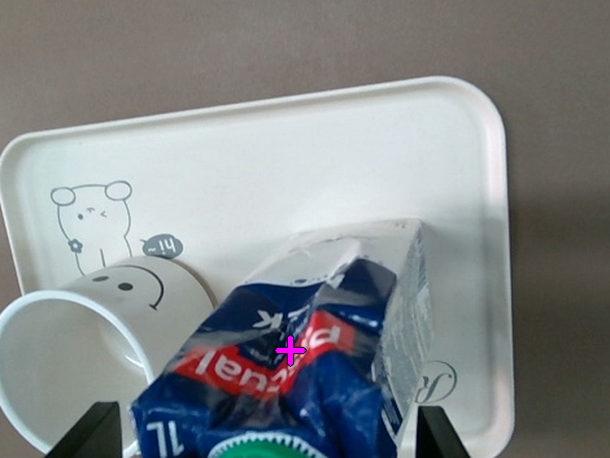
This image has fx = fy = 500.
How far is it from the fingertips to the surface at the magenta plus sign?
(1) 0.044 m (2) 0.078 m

1

